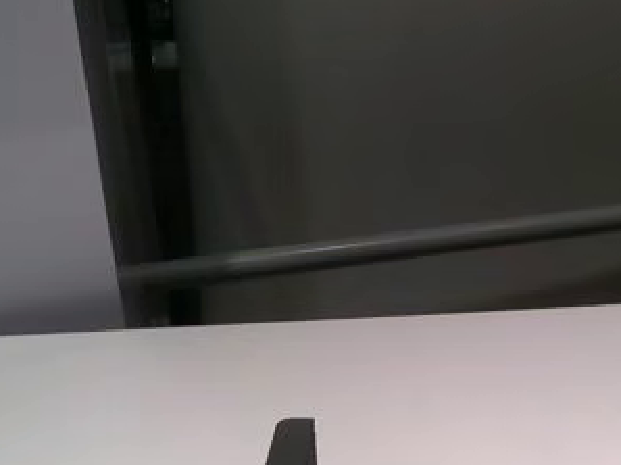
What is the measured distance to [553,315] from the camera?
445 millimetres

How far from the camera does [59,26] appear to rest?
1.440 ft

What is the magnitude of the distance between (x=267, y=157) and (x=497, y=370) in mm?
494

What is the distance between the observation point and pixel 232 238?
873mm

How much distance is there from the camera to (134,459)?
1.156 ft

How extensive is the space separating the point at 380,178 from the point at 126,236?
0.373 meters

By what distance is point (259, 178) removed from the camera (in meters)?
0.853

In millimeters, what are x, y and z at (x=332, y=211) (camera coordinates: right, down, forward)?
(25, -22, 872)

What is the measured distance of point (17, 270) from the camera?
0.482m

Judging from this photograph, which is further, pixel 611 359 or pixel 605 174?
pixel 605 174

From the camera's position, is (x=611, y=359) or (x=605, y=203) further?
(x=605, y=203)

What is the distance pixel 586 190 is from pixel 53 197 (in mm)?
625

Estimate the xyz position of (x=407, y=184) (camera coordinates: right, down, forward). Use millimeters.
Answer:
(105, -51, 871)

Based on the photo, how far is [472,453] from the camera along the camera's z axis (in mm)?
332

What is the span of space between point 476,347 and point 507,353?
1.8 cm

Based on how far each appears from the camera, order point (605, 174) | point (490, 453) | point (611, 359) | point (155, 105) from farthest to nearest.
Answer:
1. point (605, 174)
2. point (155, 105)
3. point (611, 359)
4. point (490, 453)

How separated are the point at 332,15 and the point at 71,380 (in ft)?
1.627

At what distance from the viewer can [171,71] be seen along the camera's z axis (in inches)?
32.23

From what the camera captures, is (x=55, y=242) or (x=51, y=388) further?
(x=55, y=242)

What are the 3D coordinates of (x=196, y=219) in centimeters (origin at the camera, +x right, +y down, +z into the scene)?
(-11.3, -1.3, 86.2)

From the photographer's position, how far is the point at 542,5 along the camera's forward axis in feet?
2.685

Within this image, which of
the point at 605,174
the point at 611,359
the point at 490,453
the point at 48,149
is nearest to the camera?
the point at 490,453

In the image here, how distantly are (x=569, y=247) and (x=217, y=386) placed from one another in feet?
2.056
